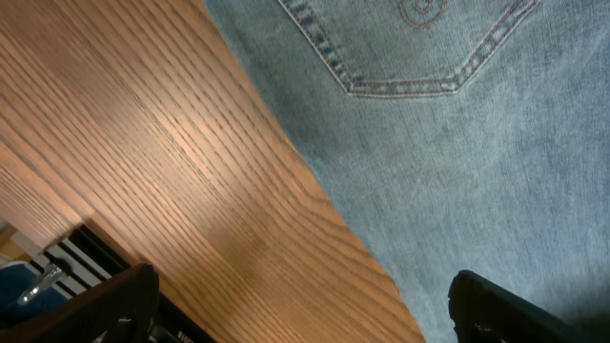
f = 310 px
[request] distance from camera to point (114, 33)?
[reply] 194 mm
[request] Quick one: depth of point (579, 272)?
[reply] 256 mm
[request] Is the separation between point (543, 269) and the camera under 500 mm?
[reply] yes
[request] Does point (24, 229) fall at a range of less than 500 mm from the camera?
[reply] yes
[request] Work out how far point (114, 33) is from point (175, 141).
[reply] 77 mm
[request] How far away does point (591, 23) sit from the point where this was shot?
[reply] 175 mm
[request] For this image, is point (396, 179) less than 100 mm away from the camera?
[reply] no
